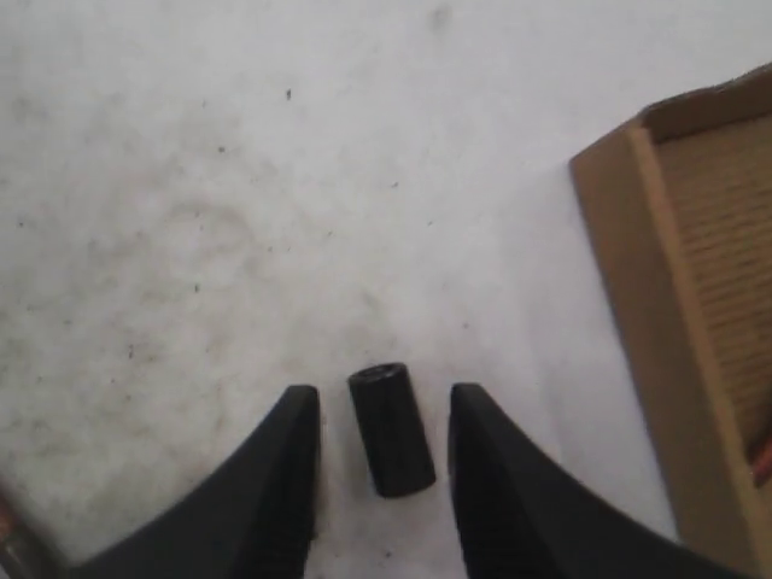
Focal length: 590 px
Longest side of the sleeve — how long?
3.5 cm
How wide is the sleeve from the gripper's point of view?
1.7 cm
